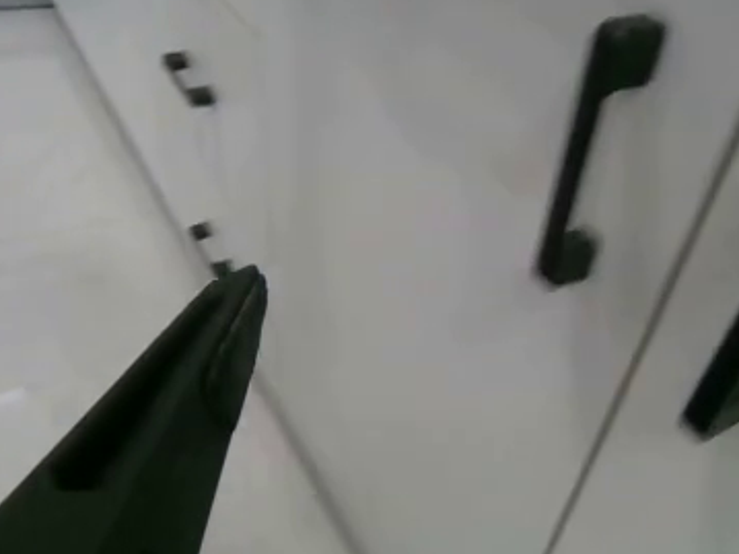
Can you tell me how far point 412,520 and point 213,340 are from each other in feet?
1.451

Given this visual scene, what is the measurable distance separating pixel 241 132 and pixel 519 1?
42.4cm

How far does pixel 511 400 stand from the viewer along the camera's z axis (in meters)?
0.330

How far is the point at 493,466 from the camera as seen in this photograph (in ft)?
1.203

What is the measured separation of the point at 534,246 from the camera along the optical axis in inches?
11.08

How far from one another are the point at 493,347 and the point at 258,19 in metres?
0.326

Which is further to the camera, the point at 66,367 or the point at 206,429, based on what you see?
the point at 66,367

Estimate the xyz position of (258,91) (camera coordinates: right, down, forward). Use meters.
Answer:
(-0.087, -0.147, 0.562)

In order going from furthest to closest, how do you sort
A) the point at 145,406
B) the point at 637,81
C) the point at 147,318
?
1. the point at 147,318
2. the point at 637,81
3. the point at 145,406

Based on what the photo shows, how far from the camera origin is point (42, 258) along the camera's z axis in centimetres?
114.3

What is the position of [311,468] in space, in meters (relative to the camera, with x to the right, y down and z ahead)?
(-0.070, 0.236, 0.831)

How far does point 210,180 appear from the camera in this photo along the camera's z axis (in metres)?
0.801

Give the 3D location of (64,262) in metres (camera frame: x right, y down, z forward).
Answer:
(-0.471, -0.020, 1.136)

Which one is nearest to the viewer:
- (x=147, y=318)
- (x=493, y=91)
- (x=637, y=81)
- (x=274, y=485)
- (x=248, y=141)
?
(x=637, y=81)

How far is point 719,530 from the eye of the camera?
222 millimetres

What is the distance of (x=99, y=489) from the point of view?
84 millimetres

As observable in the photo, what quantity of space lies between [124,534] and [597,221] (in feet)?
0.667

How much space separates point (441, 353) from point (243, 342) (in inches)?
11.13

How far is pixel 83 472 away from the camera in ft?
0.282

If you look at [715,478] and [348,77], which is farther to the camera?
[348,77]

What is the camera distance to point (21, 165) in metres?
1.334

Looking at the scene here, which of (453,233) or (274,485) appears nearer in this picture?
(453,233)

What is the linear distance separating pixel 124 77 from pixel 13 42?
2.483 feet
